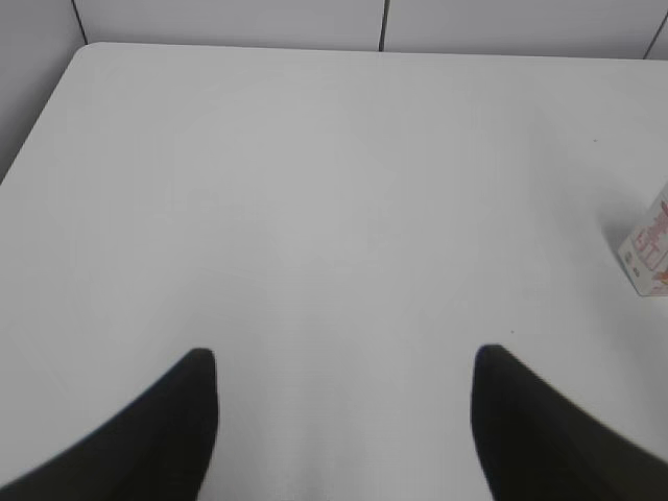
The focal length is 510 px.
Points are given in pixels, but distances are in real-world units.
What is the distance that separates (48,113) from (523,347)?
1.715ft

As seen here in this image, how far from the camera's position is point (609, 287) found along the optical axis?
16.90 inches

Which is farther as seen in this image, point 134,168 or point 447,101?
point 447,101

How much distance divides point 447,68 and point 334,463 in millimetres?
513

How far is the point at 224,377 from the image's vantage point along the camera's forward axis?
0.36 metres

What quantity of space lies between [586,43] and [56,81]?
26.78 inches

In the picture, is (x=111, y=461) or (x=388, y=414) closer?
(x=111, y=461)

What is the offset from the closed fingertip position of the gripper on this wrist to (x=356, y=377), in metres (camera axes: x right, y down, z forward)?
(0.013, 0.066, 0.243)

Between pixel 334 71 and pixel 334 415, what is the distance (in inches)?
17.41

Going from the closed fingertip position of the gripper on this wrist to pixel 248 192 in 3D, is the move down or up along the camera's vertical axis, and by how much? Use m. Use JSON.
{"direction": "up", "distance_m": 0.074}

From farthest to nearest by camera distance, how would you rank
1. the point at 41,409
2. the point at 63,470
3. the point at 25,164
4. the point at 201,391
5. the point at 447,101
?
the point at 447,101 → the point at 25,164 → the point at 41,409 → the point at 201,391 → the point at 63,470

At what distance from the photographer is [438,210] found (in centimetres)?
48.3

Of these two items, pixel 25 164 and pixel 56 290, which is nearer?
pixel 56 290

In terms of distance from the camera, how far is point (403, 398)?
354 mm

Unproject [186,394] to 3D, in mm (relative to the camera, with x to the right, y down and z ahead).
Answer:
(-28, 30, 98)

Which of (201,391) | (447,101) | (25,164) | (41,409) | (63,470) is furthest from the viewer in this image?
(447,101)

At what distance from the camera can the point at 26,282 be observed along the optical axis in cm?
40.4

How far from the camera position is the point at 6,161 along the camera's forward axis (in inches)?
21.14

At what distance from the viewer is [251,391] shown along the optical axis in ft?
1.16

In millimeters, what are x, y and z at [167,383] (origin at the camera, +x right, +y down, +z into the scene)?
(-32, 29, 99)

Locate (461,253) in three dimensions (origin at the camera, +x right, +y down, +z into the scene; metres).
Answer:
(0.111, 0.017, 0.448)

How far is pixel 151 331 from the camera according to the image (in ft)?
1.25

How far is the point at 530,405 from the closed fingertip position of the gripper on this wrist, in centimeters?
4.4

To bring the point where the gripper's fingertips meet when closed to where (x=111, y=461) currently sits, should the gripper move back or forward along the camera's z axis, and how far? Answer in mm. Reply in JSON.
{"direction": "back", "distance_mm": 44}

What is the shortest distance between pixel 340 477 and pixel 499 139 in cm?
39.4

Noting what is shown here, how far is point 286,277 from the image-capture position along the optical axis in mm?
420

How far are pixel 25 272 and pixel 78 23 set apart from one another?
396 mm
